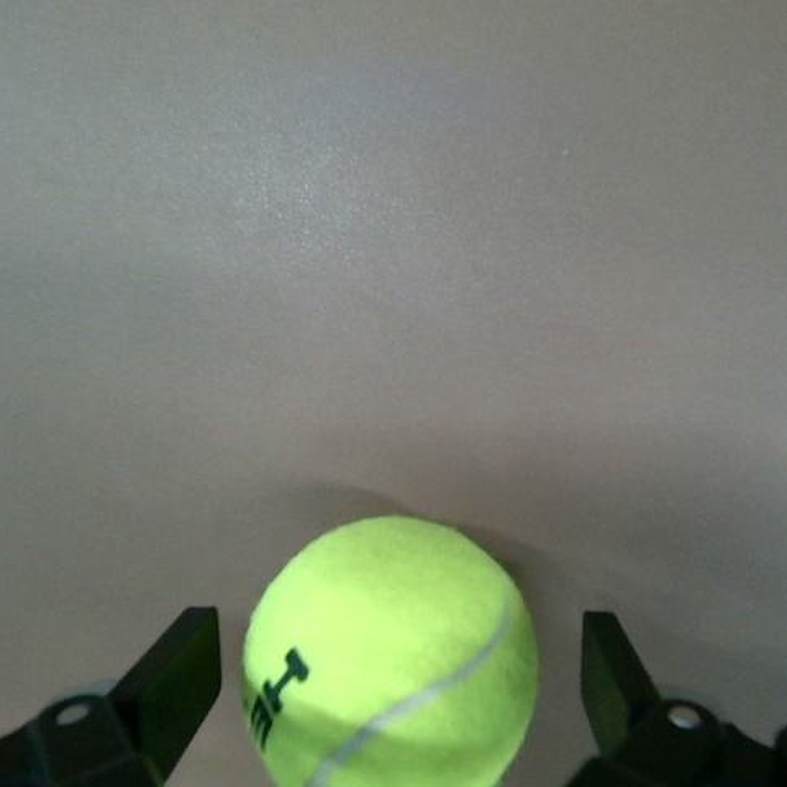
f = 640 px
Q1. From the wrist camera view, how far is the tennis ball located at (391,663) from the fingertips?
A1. My estimate: 4.4 cm.

